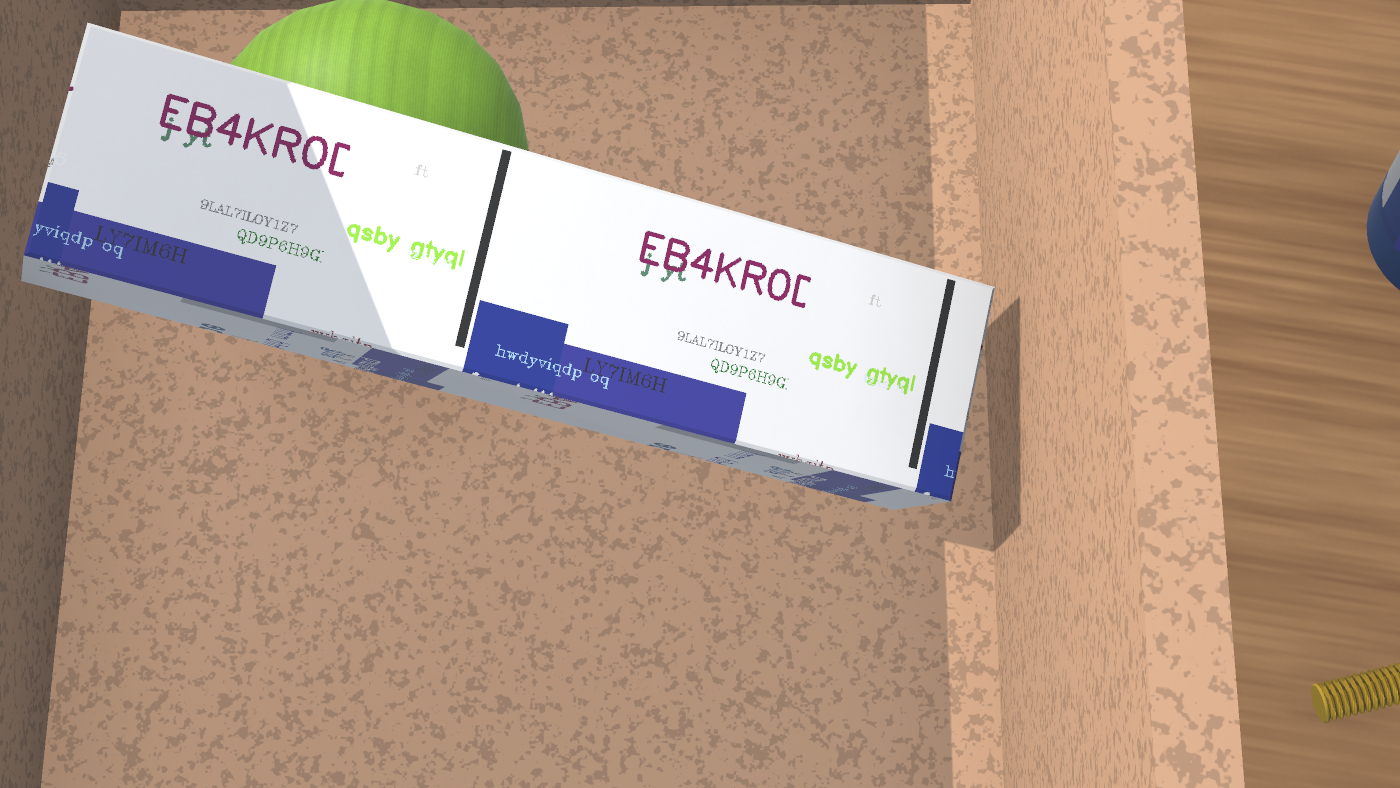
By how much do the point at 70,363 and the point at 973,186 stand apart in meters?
0.239

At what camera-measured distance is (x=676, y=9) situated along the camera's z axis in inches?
25.83

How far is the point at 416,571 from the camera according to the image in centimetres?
60.0

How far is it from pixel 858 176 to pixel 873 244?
0.066 feet

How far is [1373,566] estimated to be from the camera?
0.598m

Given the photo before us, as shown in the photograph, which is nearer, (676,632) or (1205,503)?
(1205,503)

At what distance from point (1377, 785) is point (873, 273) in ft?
0.599

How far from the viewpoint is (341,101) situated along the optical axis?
49.4 centimetres

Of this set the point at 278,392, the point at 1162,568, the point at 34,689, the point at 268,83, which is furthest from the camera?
the point at 278,392

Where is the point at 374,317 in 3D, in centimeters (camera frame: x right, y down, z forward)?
(-6.7, -1.6, 49.2)

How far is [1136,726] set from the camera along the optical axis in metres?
0.376

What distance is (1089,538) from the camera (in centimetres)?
42.8

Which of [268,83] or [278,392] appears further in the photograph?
[278,392]

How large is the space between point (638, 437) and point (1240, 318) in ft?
0.592

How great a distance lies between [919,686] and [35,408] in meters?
0.225

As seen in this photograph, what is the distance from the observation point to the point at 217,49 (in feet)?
2.148

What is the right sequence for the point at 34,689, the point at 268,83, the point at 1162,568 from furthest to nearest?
the point at 34,689 → the point at 268,83 → the point at 1162,568

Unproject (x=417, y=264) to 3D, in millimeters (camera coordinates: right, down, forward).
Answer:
(-58, -27, 495)

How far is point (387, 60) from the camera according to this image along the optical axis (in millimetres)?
540

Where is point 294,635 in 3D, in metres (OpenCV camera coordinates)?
(-0.101, 0.060, 0.594)

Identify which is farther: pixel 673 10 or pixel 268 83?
pixel 673 10

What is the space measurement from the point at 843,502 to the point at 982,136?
0.103 meters

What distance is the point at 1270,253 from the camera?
62.9 centimetres
